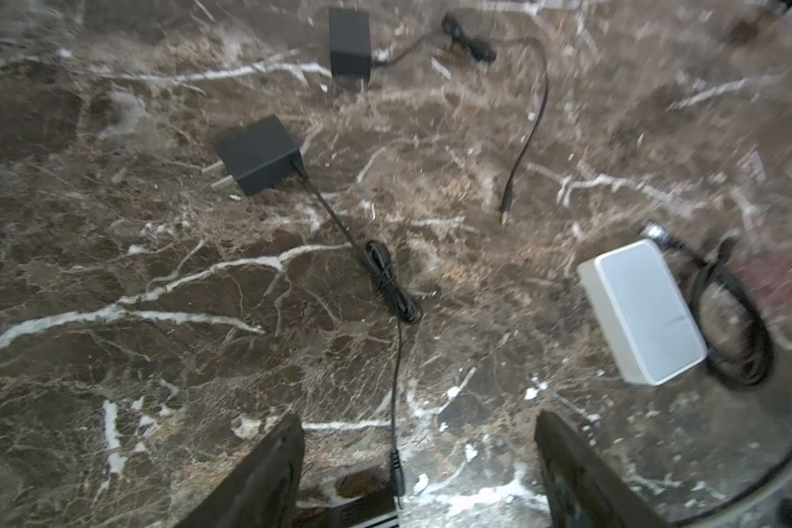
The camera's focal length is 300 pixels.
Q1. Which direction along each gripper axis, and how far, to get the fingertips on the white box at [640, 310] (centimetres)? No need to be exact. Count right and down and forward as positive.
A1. (+19, +6, +14)

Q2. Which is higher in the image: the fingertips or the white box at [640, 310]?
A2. the white box at [640, 310]

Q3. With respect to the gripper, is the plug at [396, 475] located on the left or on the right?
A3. left

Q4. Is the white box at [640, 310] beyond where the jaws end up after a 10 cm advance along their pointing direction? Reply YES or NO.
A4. YES

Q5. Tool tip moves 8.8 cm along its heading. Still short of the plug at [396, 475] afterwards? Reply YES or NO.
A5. NO

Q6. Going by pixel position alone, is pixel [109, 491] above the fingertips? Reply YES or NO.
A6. NO

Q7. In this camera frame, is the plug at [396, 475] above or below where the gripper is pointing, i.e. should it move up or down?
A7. down

